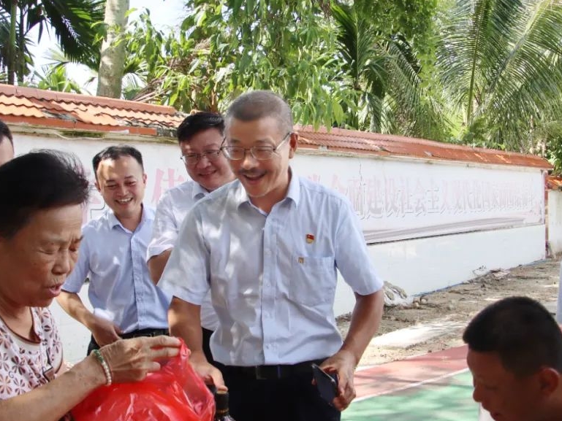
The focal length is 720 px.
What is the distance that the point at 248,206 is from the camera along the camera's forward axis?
2460 mm

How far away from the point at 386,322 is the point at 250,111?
700 cm

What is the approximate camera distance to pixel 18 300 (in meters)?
1.58

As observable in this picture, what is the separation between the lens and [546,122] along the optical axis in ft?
55.8

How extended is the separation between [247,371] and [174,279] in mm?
401

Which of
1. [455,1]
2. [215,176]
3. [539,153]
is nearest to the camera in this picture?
[215,176]

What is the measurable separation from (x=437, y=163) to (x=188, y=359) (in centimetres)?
1005

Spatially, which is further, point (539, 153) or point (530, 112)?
point (539, 153)

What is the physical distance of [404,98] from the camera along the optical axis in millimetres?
15610

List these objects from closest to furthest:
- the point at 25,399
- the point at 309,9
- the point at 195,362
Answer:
the point at 25,399 → the point at 195,362 → the point at 309,9

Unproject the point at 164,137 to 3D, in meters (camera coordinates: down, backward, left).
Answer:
(-0.67, -6.52, 1.07)

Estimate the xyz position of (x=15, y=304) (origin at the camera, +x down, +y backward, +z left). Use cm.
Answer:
(21, -160, 60)

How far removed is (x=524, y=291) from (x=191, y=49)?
6902 millimetres

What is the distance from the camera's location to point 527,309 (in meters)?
1.89

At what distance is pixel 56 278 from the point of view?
1.56 metres

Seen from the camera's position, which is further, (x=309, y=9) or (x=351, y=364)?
(x=309, y=9)

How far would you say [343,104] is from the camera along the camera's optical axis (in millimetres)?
9132

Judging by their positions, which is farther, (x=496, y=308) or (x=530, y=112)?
(x=530, y=112)

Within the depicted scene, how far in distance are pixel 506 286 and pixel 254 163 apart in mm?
10347

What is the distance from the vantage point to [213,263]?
245 centimetres

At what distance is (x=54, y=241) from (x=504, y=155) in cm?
1353

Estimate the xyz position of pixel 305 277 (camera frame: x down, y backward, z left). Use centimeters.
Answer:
(23, -240, -8)

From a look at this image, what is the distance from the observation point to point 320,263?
2411mm
